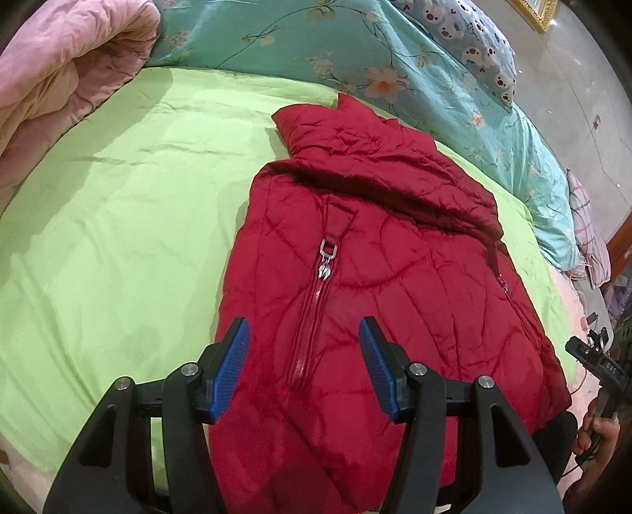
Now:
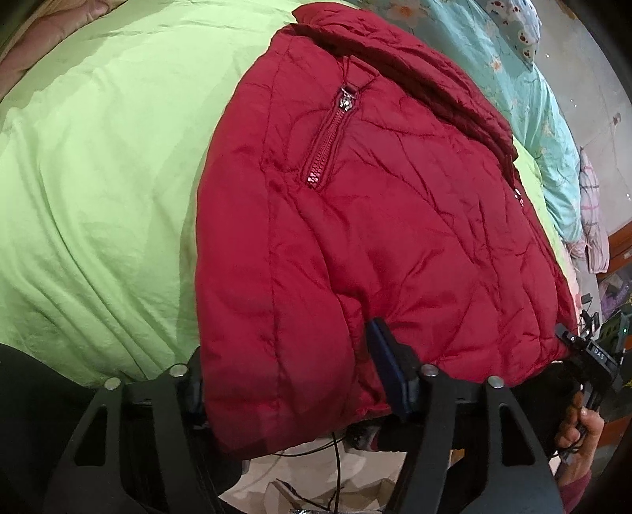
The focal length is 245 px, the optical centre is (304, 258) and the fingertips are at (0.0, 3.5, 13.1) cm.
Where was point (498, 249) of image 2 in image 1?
[470, 366]
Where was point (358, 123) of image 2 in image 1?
[336, 293]
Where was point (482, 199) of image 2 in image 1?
[457, 321]
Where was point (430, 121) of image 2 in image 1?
[410, 245]
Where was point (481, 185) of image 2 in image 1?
[458, 302]
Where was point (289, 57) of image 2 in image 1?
[268, 224]
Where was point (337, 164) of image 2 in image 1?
[316, 358]
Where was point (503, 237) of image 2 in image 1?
[476, 352]
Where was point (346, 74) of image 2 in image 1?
[325, 224]
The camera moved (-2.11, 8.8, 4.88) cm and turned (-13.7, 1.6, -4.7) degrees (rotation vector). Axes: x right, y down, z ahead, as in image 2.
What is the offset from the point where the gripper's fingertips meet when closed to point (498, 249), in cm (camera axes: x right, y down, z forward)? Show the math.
Same point in image 1: (470, 366)
Lens distortion: too large to triangulate
Estimated depth ≈ 18.2 cm
Right of the camera ≈ 18.9 cm
Down from the camera ≈ -0.9 cm
From the fingertips = (right, down, depth) - fingertips = (18.9, -0.9, 18.2) - (0.0, 3.5, 13.1) = (18.9, -4.4, 5.1) cm
Between the fingers? no
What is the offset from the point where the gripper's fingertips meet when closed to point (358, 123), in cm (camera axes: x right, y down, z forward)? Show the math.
Same point in image 1: (336, 293)
Lens distortion: too large to triangulate
Estimated depth ≈ 16.4 cm
Right of the camera ≈ 4.2 cm
Down from the camera ≈ -10.4 cm
From the fingertips = (right, down, depth) - fingertips = (4.2, -10.4, 16.4) - (0.0, 3.5, 13.1) = (4.2, -13.9, 3.3) cm
Between the fingers? no
